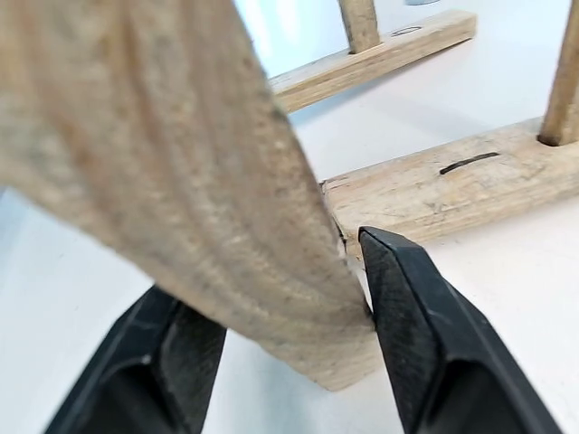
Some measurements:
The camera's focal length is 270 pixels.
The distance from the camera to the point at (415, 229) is 11.6 cm.
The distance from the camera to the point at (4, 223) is 27.2 cm.
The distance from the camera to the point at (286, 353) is 7.2 cm.
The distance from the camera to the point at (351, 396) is 9.8 cm.
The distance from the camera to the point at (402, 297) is 6.1 cm.
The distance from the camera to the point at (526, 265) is 11.1 cm.
